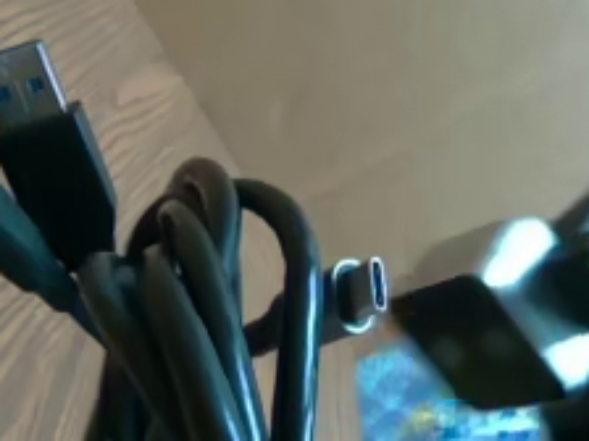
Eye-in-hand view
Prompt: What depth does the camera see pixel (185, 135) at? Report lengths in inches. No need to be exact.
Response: 33

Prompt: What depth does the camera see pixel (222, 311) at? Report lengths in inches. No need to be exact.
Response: 4

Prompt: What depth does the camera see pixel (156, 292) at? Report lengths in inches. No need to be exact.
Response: 4

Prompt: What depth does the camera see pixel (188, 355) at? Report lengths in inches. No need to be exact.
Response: 3

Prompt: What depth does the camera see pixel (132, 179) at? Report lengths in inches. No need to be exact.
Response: 26

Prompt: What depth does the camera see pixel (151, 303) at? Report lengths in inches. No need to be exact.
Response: 4

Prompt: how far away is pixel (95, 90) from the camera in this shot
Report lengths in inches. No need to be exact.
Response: 27

